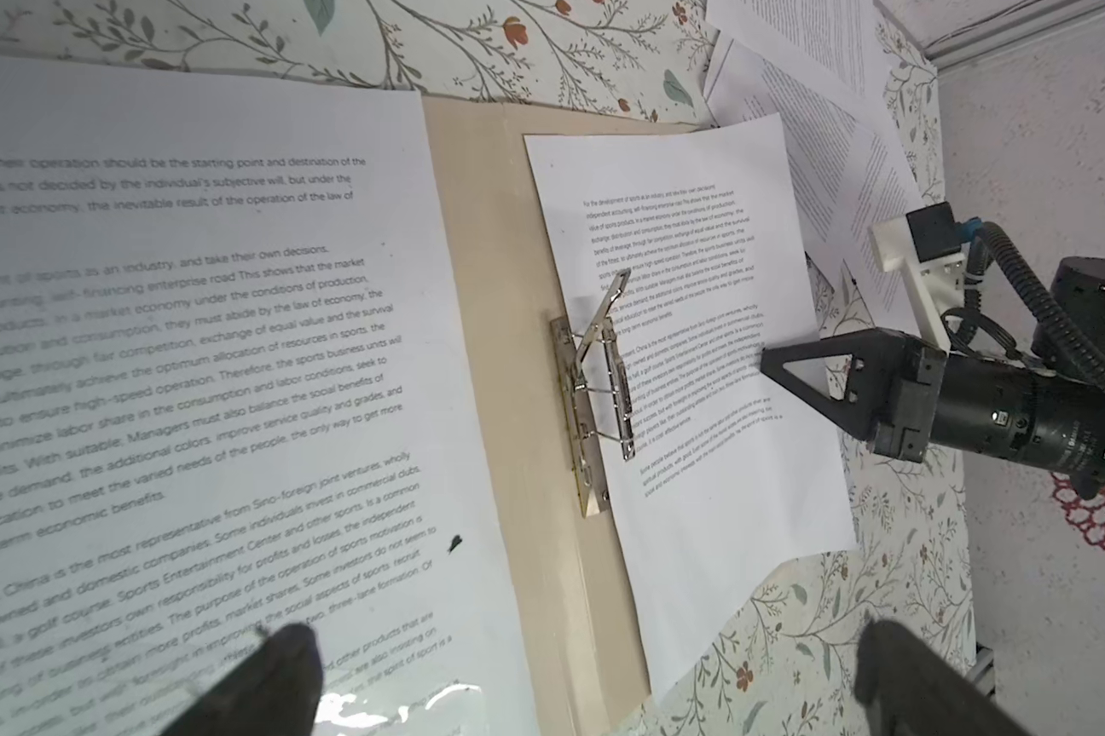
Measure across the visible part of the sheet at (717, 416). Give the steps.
Real size: about 29.3 cm
Edge pixels: (654, 137), (756, 584)
Size in pixels = sqrt((756 - 654)^2 + (584 - 137)^2) = 458 px
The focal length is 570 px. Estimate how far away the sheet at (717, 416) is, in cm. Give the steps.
Distance from the camera = focal length * real size / size in pixels = 570 * 29.3 / 458 = 36.5 cm
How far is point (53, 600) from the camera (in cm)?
16.9
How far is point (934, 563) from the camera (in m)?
0.622
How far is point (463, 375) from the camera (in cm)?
26.2
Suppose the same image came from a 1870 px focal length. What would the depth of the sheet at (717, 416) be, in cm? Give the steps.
Distance from the camera = focal length * real size / size in pixels = 1870 * 29.3 / 458 = 119.6 cm
